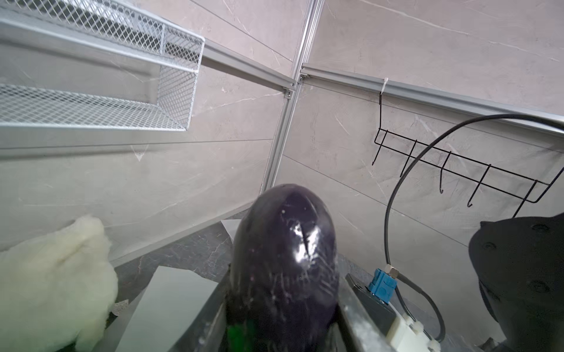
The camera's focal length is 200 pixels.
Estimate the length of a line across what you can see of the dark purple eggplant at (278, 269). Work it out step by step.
True span: about 3.8 cm
Endpoints: (229, 265), (338, 274)
Span in the image = sqrt((338 - 229)^2 + (274 - 265)^2) = 109 px
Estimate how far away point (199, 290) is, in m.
0.333
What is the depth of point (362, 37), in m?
0.572
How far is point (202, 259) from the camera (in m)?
0.458
